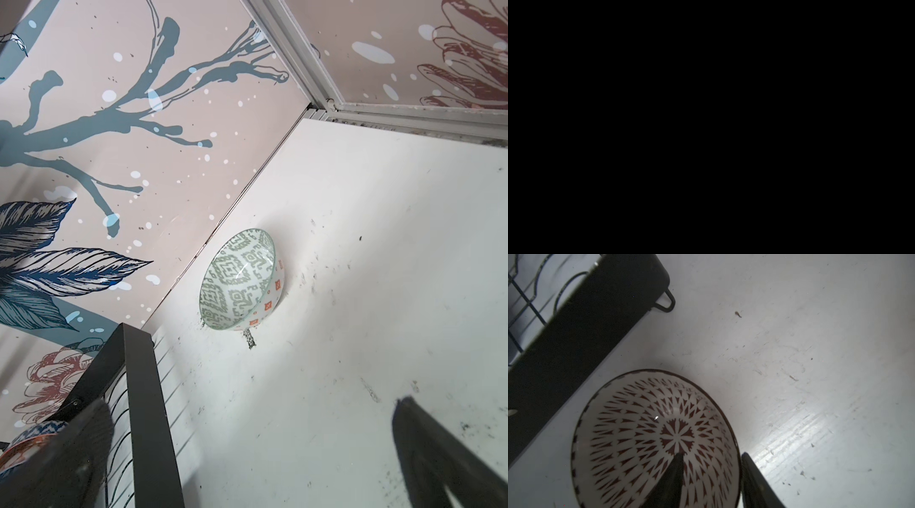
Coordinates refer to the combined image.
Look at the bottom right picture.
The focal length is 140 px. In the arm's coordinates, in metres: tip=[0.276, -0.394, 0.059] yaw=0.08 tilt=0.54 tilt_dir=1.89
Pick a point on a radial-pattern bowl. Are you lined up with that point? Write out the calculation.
Radial-pattern bowl: at (651, 430)
Where the gripper would land: (714, 443)
Error right in the image ≈ -0.060 m
Error up in the image ≈ 0.008 m
Image right, in the arm's axes = (cos(yaw), sin(yaw)) = (cos(0.08), sin(0.08)) = (0.997, 0.080)
Image up, in the arm's axes = (-sin(yaw), cos(yaw)) = (-0.080, 0.997)
Move = error right · image right + error up · image up = -0.060 · (0.997, 0.080) + 0.008 · (-0.080, 0.997) = (-0.060, 0.003) m
New position = tip + move = (0.276, -0.394) + (-0.060, 0.003) = (0.216, -0.391) m
Length of the move = √((-0.060)² + 0.003²) = 0.060 m
Lined up (within 0.02 m)? 0.060 ≥ 0.02, so no
